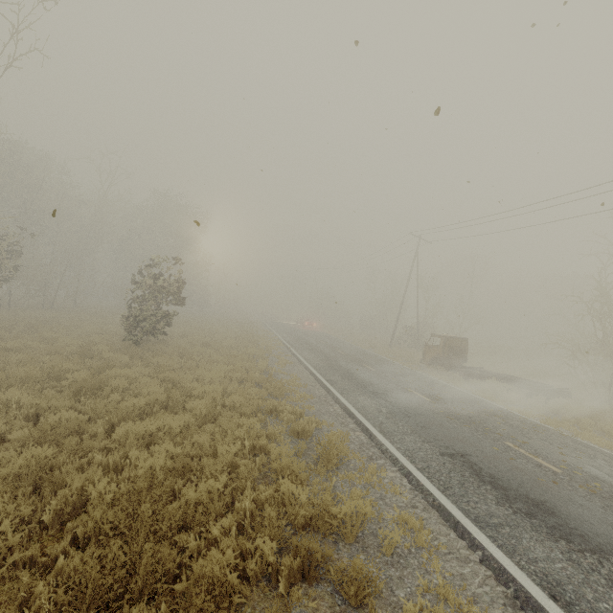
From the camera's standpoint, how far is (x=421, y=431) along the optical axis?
8.70 m

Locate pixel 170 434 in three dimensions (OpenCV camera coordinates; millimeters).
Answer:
(-3016, 2845, 6820)

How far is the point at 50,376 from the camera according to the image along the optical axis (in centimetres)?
949

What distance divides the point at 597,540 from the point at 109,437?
8.95 m

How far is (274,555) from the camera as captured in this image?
4133mm

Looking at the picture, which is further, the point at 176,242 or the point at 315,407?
the point at 176,242

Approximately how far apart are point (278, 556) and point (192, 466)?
2437mm

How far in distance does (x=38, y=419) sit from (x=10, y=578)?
496 cm

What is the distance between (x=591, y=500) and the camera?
6.03 m

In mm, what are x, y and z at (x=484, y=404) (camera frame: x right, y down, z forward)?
(7391, 4084, 12750)

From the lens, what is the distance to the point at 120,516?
3980 millimetres

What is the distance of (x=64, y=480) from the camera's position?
4910 millimetres

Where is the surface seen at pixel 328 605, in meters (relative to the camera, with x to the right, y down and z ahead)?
(0.25, 3.43, 3.51)

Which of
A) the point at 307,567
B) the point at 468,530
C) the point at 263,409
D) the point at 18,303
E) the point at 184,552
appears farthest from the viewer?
the point at 18,303

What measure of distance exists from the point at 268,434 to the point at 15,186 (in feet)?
101

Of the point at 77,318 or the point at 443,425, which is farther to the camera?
the point at 77,318

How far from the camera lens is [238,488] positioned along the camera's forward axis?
530 cm

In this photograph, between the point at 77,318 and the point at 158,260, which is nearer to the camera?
the point at 158,260

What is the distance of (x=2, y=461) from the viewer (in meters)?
5.10

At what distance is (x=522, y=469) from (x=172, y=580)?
7348mm

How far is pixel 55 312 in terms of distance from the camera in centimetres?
2377

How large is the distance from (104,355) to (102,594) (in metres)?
10.8

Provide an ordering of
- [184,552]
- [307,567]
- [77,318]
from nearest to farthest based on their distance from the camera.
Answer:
[307,567] → [184,552] → [77,318]
